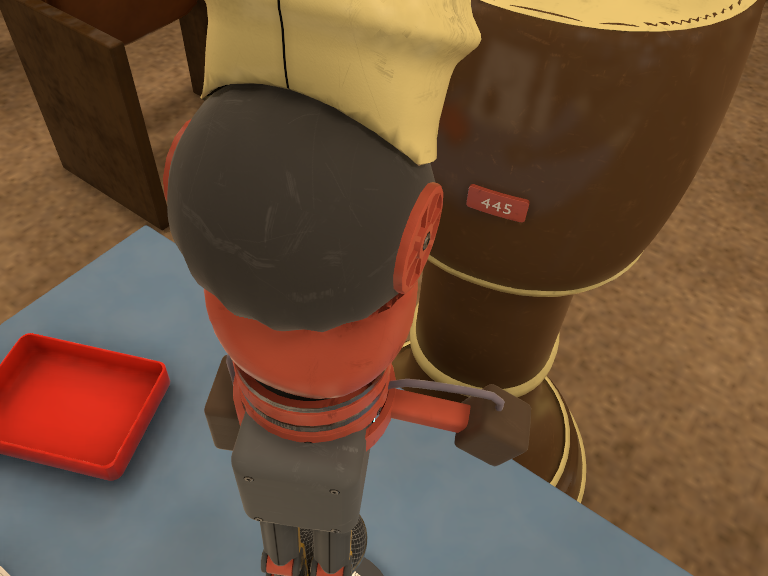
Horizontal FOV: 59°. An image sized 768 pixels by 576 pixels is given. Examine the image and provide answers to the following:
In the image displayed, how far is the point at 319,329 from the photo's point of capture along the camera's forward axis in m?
0.203

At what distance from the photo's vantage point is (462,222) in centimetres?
70.7

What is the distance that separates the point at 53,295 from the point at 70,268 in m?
1.195

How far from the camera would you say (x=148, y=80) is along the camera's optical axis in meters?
2.475

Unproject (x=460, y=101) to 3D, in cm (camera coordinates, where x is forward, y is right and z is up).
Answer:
(61.0, 6.9, 16.9)

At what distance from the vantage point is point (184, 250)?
191 mm

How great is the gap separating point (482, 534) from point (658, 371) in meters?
1.262

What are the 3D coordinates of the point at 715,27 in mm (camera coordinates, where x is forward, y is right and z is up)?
(549, 270, 212)

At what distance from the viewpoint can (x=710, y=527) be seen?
1450mm

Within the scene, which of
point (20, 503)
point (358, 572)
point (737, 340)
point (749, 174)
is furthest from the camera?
point (749, 174)

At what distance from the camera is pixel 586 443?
61.82 inches

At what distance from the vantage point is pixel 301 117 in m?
0.175

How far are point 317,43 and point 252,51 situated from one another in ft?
0.065

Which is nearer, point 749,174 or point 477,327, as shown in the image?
point 477,327

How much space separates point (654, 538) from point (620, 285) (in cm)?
72.3

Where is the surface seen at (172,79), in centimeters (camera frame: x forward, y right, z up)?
(248.6, -78.0, 76.9)

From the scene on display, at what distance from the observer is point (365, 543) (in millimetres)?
424

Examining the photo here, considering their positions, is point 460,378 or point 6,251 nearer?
point 460,378

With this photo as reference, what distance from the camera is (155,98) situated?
2.403 metres

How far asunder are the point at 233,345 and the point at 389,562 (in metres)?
0.415

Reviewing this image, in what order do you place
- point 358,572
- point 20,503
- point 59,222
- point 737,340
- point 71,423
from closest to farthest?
point 358,572 < point 20,503 < point 71,423 < point 737,340 < point 59,222

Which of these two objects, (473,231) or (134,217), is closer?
(473,231)

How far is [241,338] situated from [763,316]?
6.386 feet
